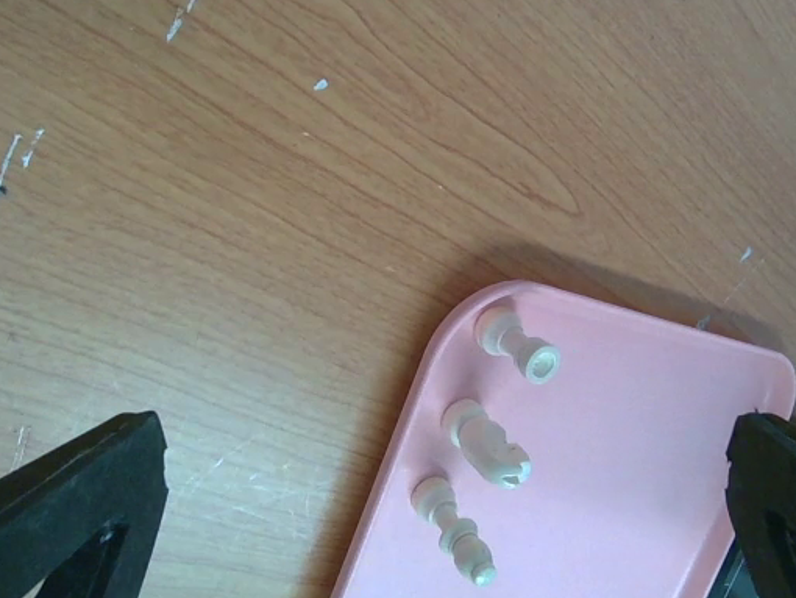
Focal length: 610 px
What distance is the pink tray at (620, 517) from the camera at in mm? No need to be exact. 289
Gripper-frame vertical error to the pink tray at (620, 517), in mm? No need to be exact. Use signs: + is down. 174
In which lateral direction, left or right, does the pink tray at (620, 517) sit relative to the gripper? right
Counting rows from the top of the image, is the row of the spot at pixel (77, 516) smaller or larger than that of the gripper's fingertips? larger
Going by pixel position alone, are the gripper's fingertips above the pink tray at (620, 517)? yes
